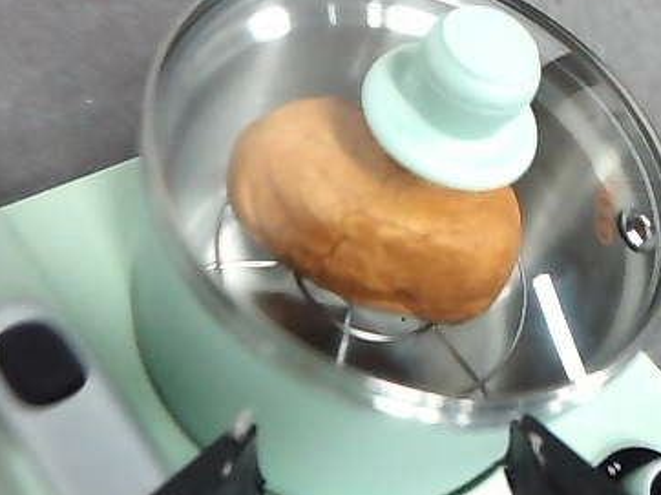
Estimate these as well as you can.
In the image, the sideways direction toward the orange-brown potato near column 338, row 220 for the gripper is left.
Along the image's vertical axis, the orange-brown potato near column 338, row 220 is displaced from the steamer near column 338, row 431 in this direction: up.
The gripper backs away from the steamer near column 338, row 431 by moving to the right.
